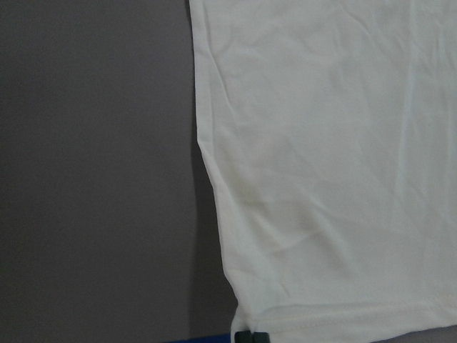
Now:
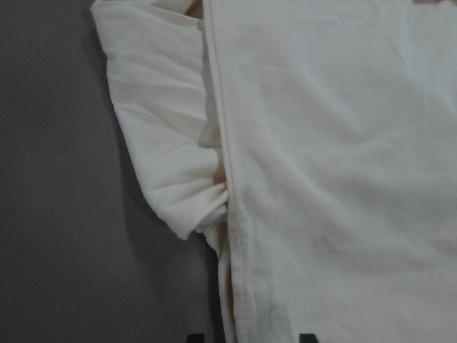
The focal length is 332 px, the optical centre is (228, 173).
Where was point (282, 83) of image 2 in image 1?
out of view
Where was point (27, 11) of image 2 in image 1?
out of view
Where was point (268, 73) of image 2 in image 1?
out of view
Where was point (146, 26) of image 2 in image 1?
out of view
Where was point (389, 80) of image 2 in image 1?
out of view
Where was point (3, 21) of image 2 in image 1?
out of view
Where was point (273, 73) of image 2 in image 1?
out of view
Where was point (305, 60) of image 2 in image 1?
out of view
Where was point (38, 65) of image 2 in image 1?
out of view
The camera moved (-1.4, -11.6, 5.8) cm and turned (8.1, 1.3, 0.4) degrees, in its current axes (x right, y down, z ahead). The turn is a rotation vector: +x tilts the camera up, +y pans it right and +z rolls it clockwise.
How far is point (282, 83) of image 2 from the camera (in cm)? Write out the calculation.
Match in image 1: out of view, so can't triangulate
Depth ≈ 19.1 cm
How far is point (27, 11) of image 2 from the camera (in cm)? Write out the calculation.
Match in image 1: out of view, so can't triangulate
Depth ≈ 17.5 cm
